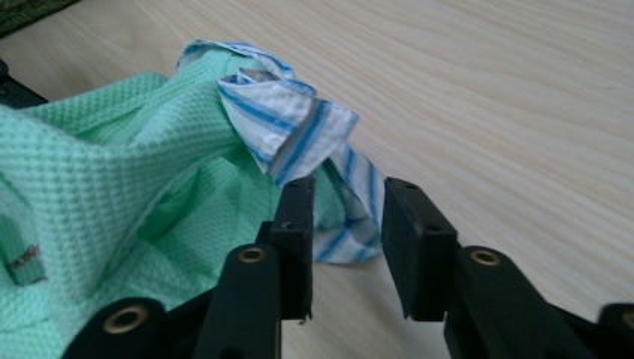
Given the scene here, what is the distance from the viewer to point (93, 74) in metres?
0.213

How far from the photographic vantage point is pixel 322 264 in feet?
0.407

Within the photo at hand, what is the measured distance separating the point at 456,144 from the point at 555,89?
6.7 centimetres

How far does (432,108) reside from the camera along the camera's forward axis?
173 mm

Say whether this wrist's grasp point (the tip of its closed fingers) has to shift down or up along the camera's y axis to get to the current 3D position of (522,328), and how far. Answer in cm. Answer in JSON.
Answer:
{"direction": "down", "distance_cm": 1.7}

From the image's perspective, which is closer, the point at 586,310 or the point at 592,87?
the point at 586,310

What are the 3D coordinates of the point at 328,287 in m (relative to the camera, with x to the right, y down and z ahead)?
(0.005, 0.044, 0.131)

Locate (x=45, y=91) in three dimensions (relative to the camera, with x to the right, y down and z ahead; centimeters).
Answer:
(-17.5, -5.6, 20.9)

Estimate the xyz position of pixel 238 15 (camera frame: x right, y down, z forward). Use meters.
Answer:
(-0.055, -0.116, 0.229)

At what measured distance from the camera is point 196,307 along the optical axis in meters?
0.061

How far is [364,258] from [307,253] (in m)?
0.054

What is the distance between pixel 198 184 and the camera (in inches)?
5.25

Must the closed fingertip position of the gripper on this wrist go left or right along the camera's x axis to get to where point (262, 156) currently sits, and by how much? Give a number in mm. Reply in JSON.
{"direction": "left", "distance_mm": 27}

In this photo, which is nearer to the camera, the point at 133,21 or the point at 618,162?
the point at 618,162

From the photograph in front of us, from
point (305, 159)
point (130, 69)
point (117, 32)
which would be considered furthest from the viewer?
point (117, 32)

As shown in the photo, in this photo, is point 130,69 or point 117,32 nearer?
point 130,69

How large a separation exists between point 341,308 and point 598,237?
0.358 feet

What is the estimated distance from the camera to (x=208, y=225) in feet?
0.422

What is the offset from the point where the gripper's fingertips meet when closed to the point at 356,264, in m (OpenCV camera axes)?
(0.007, 0.026, 0.012)

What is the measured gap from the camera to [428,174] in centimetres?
15.3

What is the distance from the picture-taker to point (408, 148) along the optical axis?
161 mm

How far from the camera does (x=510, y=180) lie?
14.8cm

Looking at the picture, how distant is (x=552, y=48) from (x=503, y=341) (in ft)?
0.667

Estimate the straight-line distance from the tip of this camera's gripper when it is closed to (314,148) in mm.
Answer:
20

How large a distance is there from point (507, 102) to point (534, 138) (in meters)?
0.025

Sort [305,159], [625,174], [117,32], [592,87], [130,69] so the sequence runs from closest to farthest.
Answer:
[305,159] < [625,174] < [592,87] < [130,69] < [117,32]

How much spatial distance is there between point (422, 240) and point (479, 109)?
127mm
